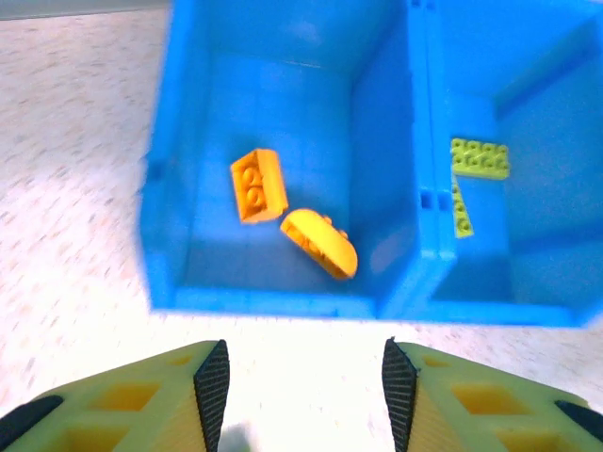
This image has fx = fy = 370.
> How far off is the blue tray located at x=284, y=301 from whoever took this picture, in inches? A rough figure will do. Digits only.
9
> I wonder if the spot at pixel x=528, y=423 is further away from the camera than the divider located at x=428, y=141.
No
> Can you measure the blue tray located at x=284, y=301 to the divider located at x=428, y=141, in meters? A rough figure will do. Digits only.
0.13
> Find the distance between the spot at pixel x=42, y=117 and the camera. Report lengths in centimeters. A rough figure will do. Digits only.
28
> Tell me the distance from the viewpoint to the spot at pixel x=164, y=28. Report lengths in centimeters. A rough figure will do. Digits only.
32
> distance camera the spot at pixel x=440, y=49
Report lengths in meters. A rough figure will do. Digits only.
0.23
